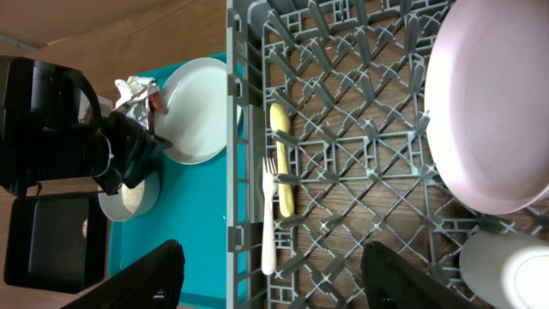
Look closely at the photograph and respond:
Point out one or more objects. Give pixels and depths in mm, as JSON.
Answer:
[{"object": "white fork", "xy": [268, 214], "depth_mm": 381}, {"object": "upright whitish-pink plate", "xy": [489, 102], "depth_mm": 240}, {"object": "yellow utensil", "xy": [281, 163], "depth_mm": 381}]

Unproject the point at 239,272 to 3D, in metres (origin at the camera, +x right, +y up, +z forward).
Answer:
(-0.041, -0.153, 0.357)

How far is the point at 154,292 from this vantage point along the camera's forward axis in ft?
0.243

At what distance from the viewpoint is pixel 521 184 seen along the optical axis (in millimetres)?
195

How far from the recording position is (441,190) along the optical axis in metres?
0.319

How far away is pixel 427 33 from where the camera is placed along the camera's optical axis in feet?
1.123

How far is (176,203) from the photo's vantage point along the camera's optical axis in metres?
0.487

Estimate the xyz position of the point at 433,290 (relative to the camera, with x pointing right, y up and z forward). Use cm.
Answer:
(3.5, -3.0, 6.0)

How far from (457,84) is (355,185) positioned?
0.161 m

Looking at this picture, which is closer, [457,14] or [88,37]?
[457,14]

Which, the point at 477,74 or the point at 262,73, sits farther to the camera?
the point at 262,73

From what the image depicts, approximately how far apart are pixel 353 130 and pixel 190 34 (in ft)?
1.222

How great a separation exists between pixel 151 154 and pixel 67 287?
1.308ft

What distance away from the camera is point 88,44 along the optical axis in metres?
0.672

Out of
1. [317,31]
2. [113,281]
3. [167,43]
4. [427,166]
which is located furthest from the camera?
[167,43]

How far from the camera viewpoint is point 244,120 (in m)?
0.380

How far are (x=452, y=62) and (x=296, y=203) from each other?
24.7cm

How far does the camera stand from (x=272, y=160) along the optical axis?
399 millimetres
